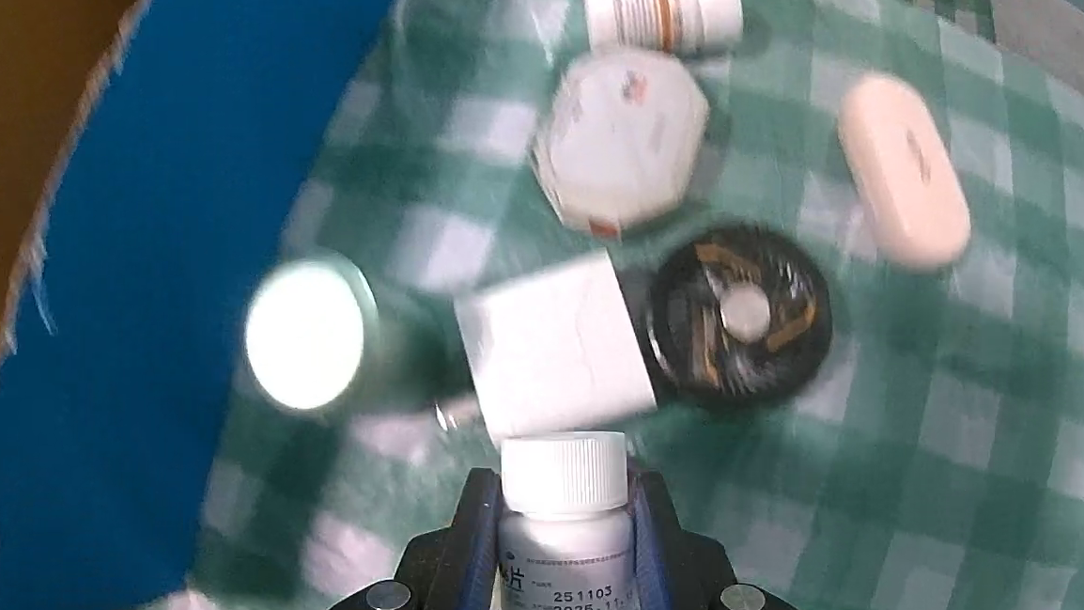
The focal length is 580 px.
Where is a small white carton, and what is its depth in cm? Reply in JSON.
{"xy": [555, 347], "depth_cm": 18.9}
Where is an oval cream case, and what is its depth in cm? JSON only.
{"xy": [904, 168], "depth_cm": 18.6}
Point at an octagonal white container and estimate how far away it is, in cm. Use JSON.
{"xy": [622, 138], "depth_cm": 20.2}
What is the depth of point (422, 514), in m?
0.215
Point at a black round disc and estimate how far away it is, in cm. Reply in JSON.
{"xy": [744, 314], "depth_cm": 18.4}
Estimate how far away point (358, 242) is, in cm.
22.9
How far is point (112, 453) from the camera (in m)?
0.149
